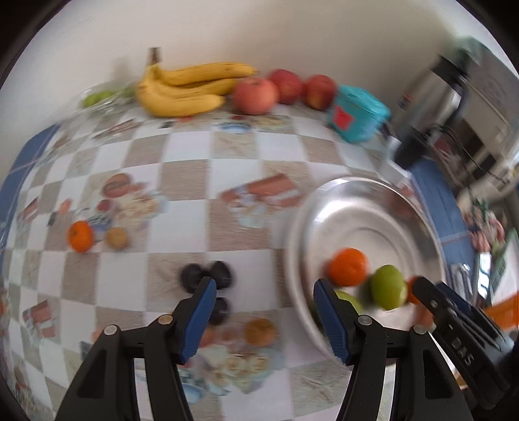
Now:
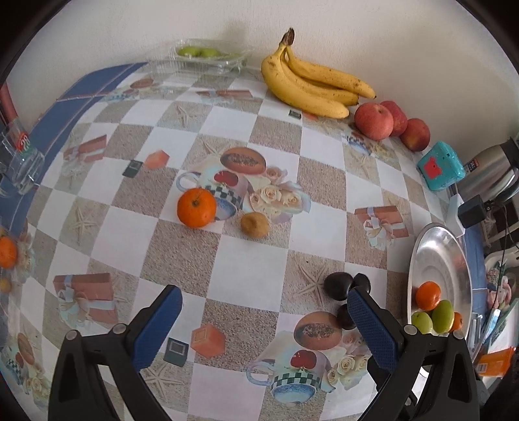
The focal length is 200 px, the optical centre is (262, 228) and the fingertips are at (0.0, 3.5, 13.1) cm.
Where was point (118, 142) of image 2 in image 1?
[44, 201]
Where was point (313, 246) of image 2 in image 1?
[171, 244]
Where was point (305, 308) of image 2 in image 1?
[167, 305]
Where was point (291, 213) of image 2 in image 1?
[150, 218]
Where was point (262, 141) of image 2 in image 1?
[131, 163]
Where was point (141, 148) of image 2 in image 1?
[56, 200]
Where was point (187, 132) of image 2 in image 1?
[82, 177]
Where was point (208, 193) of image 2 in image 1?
[82, 223]
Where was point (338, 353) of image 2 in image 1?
[218, 352]
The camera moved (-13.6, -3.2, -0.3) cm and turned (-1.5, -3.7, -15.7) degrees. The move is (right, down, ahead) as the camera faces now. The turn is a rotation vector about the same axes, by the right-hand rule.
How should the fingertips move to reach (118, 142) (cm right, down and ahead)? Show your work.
Match in image 1: (44, 201)
Lens distortion: too large to triangulate
Depth by eye ≈ 19.8 cm
Right of the camera ≈ -19.5 cm
Down from the camera ≈ -11.5 cm
Offset = (right, down, depth) − fingertips = (-19.5, -11.5, 19.8) − (0.0, 3.5, 13.1) = (-19.5, -15.0, 6.7) cm
Would closing now pinch that exact spot? no
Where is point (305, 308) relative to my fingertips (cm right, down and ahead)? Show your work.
Match in image 1: (167, 305)
Lens distortion: too large to triangulate
Depth by eye ≈ 17.6 cm
Right of the camera ≈ 4.0 cm
Down from the camera ≈ 7.6 cm
Offset = (right, down, depth) − fingertips = (4.0, 7.6, 17.6) − (0.0, 3.5, 13.1) = (4.0, 4.1, 4.5) cm
Would closing now pinch that exact spot? no
